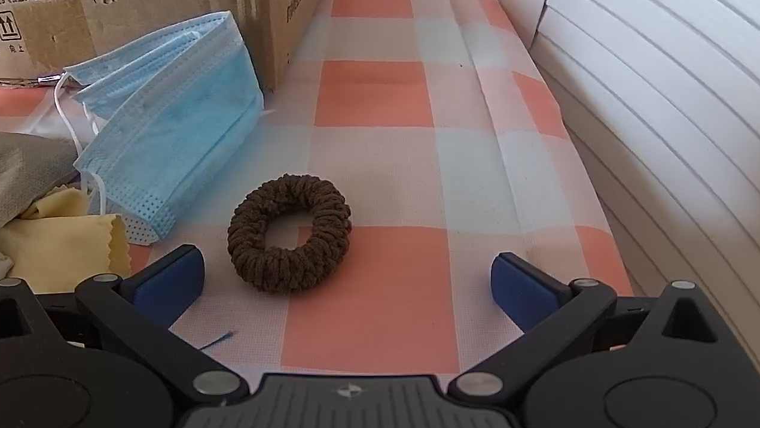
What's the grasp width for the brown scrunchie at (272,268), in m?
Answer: 0.041 m
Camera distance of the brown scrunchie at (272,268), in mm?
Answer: 138 mm
